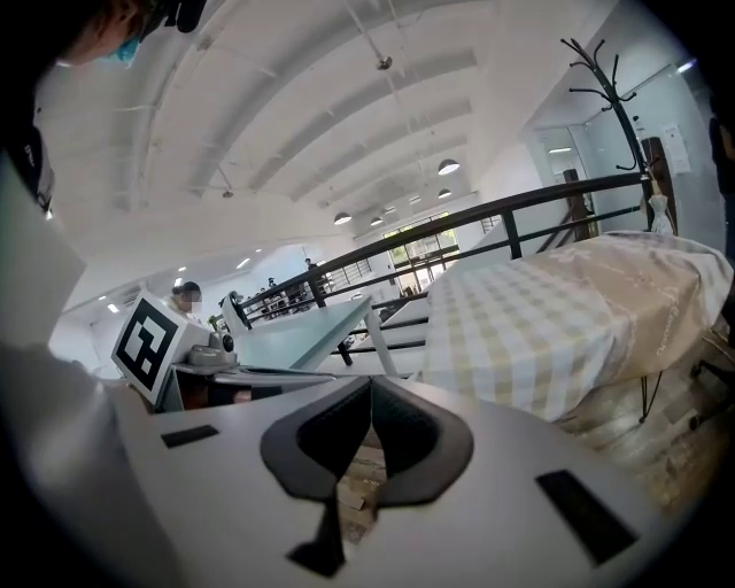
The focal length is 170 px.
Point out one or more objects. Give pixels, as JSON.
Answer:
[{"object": "tablecloth", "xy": [551, 329]}]

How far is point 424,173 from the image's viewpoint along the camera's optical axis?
4.924m

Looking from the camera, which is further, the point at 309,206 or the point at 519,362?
the point at 309,206

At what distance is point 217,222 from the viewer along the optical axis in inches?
120.06

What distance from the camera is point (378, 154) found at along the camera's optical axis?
3772mm

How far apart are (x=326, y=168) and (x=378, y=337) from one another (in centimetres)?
461.0

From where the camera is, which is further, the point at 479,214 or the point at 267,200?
the point at 267,200

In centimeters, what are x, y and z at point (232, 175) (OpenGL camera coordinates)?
(-283.7, 241.2, -257.3)

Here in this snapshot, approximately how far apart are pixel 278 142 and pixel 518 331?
419.8 centimetres

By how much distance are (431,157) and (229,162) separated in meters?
5.048

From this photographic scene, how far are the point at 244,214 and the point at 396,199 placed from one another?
474.1cm

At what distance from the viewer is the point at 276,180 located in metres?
3.504

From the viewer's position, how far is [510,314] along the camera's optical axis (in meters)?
0.320

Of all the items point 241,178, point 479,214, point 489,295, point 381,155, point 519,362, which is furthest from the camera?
point 381,155

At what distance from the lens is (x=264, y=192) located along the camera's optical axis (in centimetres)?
387.9

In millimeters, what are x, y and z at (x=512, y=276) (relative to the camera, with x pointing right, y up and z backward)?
(475, 57, -490)

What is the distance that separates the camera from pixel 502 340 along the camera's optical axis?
0.264 meters

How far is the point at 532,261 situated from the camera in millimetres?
529
